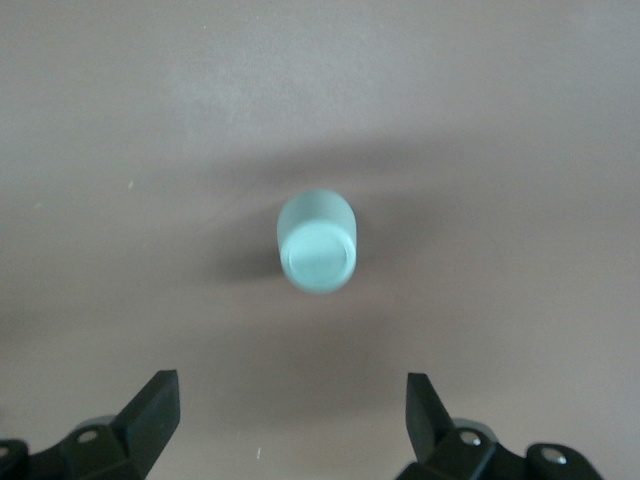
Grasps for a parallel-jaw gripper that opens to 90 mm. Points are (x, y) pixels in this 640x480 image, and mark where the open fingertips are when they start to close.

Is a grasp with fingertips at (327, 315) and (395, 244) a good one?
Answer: No

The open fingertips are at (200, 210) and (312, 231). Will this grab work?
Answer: No

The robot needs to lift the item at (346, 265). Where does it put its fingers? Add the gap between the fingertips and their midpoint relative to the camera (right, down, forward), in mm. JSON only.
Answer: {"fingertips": [[270, 243], [365, 238]], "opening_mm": 77, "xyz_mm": [-4, -1, 312]}

